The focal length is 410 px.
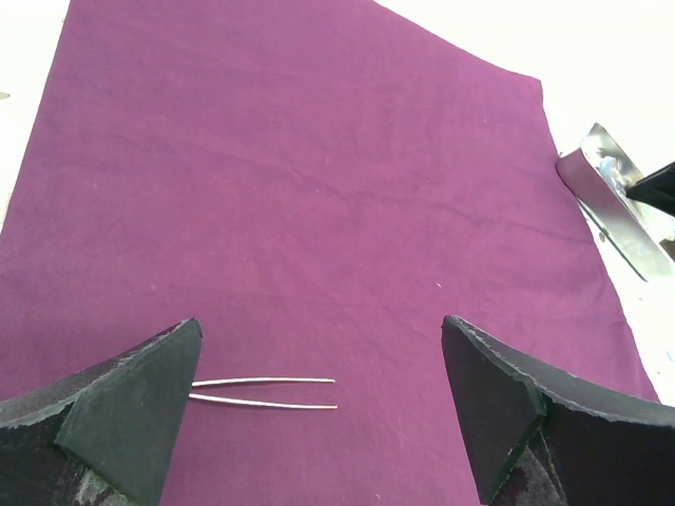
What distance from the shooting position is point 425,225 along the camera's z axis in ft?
1.28

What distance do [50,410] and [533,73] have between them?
81.4 centimetres

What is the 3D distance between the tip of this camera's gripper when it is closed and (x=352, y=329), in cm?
15.4

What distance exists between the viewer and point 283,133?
0.35 meters

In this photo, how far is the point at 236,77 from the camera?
13.62 inches

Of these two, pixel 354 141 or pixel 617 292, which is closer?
pixel 354 141

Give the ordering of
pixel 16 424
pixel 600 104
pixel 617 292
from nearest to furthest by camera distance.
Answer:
pixel 16 424 < pixel 617 292 < pixel 600 104

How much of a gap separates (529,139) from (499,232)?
8.68 inches

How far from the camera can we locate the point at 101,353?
214mm

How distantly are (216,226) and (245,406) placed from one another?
119 mm

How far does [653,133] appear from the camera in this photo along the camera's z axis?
2.632ft

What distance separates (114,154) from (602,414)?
29.0cm

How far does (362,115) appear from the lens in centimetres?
41.1

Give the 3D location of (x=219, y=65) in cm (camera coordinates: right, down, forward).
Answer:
(-10.5, -16.0, 34.3)

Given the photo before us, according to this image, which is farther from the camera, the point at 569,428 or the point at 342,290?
the point at 342,290

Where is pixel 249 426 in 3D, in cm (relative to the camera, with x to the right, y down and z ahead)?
(-5.5, 9.8, 23.6)

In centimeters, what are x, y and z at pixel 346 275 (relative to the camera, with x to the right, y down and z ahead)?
(0.2, 1.5, 31.7)

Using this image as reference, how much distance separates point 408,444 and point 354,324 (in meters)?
0.09

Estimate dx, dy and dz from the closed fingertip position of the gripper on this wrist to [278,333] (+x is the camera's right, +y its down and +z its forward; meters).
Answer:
(-0.035, 0.026, 0.121)

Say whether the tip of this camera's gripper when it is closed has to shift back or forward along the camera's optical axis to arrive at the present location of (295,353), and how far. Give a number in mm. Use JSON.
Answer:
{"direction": "forward", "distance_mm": 120}

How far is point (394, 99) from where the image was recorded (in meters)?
0.45

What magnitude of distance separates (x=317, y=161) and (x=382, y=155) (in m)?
0.08

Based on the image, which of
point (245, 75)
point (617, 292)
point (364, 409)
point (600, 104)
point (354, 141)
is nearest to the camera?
point (364, 409)

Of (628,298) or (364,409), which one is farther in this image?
(628,298)

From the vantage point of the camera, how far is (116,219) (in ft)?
0.81

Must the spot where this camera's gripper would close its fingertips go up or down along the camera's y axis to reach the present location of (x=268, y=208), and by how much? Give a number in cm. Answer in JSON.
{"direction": "up", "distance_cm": 6.0}

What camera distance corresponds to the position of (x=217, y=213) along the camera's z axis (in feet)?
0.93
